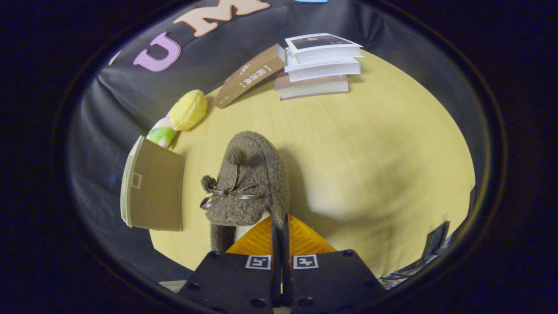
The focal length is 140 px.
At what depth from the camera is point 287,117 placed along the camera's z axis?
0.292 m

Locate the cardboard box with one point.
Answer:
(152,189)

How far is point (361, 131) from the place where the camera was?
8.76 inches

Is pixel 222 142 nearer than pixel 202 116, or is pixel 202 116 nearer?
pixel 222 142

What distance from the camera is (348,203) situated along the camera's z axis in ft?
0.634

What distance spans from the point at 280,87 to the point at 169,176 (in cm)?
39.8

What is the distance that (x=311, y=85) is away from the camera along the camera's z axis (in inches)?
10.11

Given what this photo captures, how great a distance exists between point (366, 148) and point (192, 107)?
1.635 ft

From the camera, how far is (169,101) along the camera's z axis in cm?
57.8

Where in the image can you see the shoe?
(248, 183)

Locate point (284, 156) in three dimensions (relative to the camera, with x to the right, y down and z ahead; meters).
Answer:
(0.002, -0.013, 0.264)

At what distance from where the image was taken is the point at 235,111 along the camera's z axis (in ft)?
1.210

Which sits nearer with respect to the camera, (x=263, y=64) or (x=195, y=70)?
(x=263, y=64)

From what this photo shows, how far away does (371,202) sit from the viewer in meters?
0.178

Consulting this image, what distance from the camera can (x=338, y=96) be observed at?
26.2 cm

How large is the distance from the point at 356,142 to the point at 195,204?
1.323ft

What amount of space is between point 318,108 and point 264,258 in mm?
294

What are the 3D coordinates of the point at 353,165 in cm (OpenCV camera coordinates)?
(11.3, 0.6, 20.9)

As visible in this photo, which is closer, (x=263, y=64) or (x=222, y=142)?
(x=263, y=64)

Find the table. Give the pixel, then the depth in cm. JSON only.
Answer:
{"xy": [370, 144], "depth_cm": 20.8}
